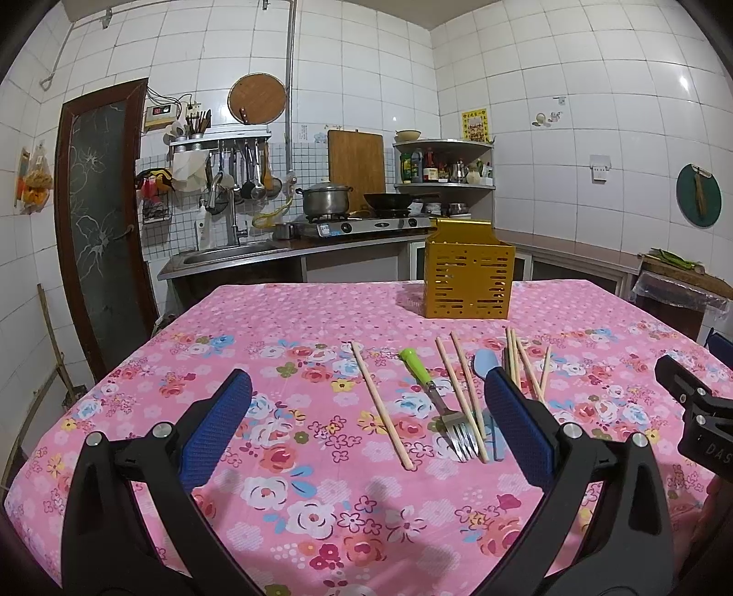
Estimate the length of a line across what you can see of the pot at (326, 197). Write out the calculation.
Real size ≈ 17.5 cm
Edges: (323, 181), (327, 215)
Size in pixels = sqrt((327 - 323)^2 + (215 - 181)^2) = 34 px
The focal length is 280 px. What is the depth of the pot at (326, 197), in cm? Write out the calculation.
Distance from the camera = focal length * real size / size in pixels = 280 * 17.5 / 34 = 144.1 cm
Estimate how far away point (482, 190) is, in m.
1.942
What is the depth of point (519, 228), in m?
1.767
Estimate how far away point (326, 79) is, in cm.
152.0
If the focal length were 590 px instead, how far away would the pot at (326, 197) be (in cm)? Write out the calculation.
Distance from the camera = focal length * real size / size in pixels = 590 * 17.5 / 34 = 303.7 cm
